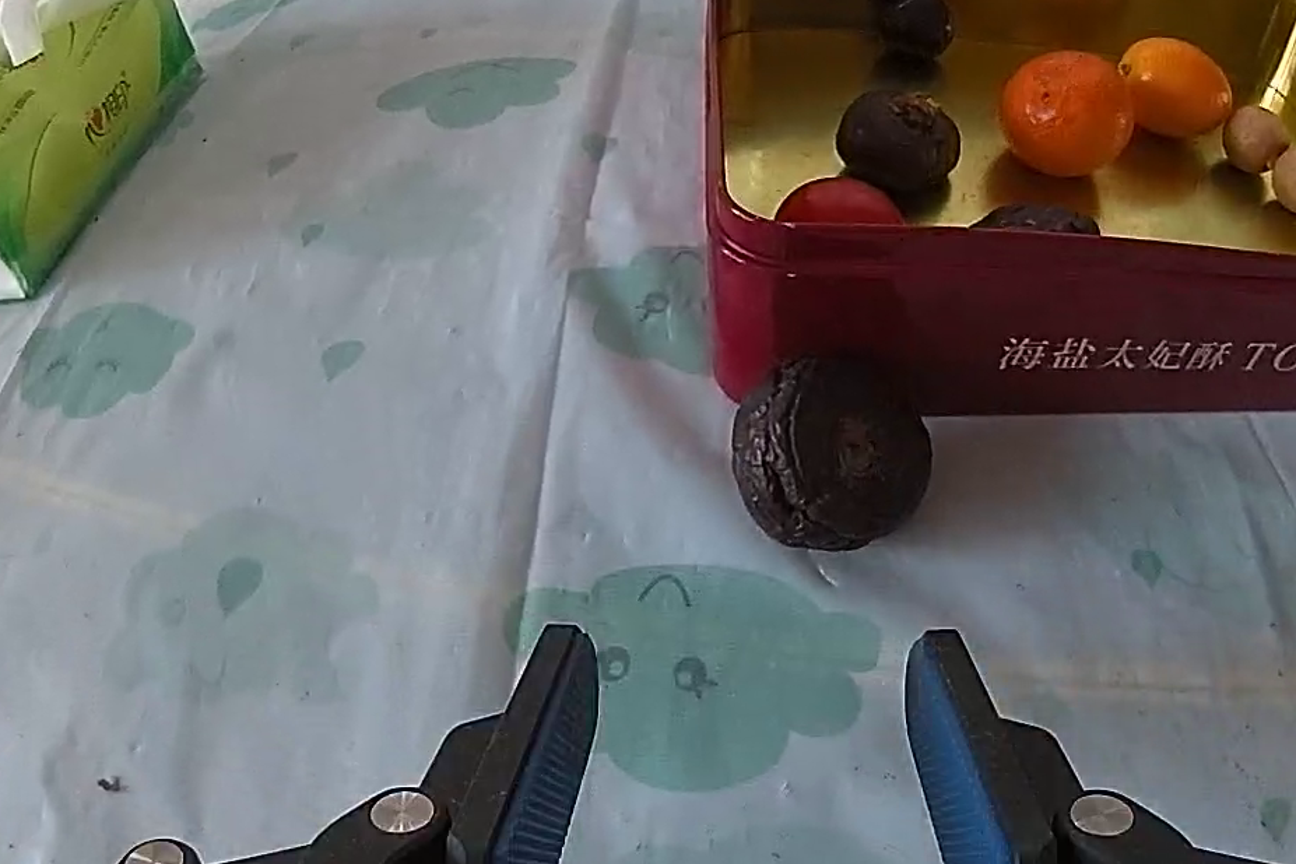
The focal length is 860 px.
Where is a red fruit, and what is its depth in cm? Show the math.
Position in the image: (831, 199)
Endpoints: (785, 199), (894, 201)
Size in pixels = sqrt((894 - 785)^2 + (201 - 199)^2) = 109 px
Real size ≈ 2.5 cm
Depth = focal length * real size / size in pixels = 860 * 2.5 / 109 = 19.7 cm
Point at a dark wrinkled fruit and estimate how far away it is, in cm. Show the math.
Position in the image: (831, 457)
Endpoints: (731, 454), (930, 454)
Size in pixels = 930 - 731 = 199 px
Real size ≈ 3.8 cm
Depth = focal length * real size / size in pixels = 860 * 3.8 / 199 = 16.4 cm
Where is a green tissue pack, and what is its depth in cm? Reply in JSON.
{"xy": [70, 73], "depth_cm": 21.6}
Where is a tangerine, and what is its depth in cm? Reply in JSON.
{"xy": [1064, 105], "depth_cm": 22.3}
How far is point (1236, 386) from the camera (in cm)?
18.2
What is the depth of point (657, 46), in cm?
28.8
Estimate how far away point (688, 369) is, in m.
0.195
